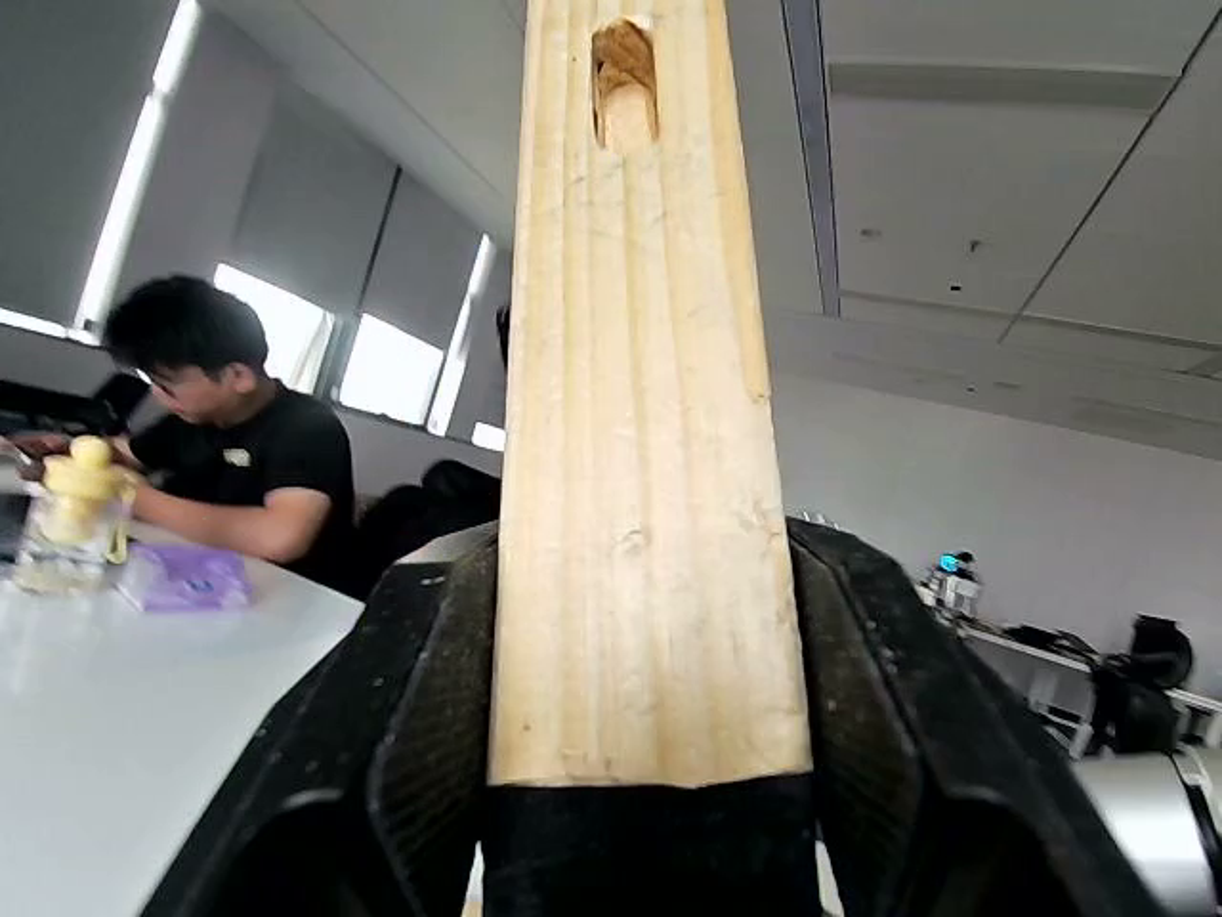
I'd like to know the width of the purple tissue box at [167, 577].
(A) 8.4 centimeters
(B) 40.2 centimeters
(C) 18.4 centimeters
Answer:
A
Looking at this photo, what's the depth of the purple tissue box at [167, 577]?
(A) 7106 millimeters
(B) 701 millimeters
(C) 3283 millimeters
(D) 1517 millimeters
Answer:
B
